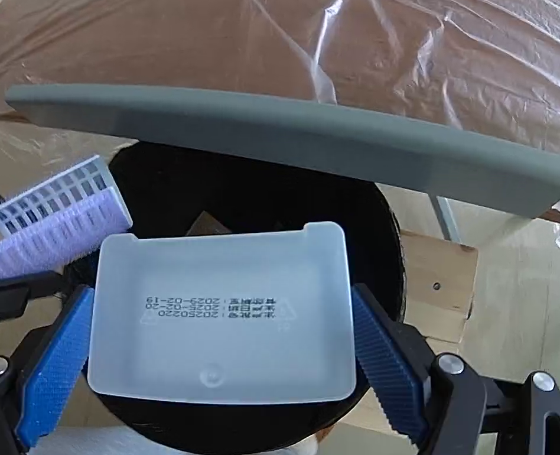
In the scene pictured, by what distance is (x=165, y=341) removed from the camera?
0.305 feet

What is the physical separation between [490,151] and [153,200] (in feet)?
0.778

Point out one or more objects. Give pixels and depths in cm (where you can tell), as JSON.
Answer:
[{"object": "translucent white plastic tray", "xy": [224, 292], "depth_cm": 9.7}, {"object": "long grey bar", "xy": [301, 139], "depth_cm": 13.7}, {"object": "black bin", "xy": [384, 239]}, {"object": "wooden block", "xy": [437, 280], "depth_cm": 44.9}]

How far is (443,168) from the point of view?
0.126 m

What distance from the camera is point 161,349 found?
92 mm

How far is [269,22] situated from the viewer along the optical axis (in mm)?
171

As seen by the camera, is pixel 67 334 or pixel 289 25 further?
pixel 289 25

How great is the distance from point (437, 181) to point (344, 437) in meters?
0.925

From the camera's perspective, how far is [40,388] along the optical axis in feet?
0.201

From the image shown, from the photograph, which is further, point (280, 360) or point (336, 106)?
point (336, 106)

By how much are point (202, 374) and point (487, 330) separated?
3.249ft

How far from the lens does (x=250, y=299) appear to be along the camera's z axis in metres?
0.096

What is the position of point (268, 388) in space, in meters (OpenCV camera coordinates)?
(-0.002, 0.042, 0.087)

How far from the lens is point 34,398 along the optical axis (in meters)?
0.058

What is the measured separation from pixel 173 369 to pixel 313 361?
0.037 metres

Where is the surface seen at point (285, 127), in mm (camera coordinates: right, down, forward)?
(3, -37, 133)

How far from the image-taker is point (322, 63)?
0.516ft

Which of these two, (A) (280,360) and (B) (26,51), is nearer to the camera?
(A) (280,360)
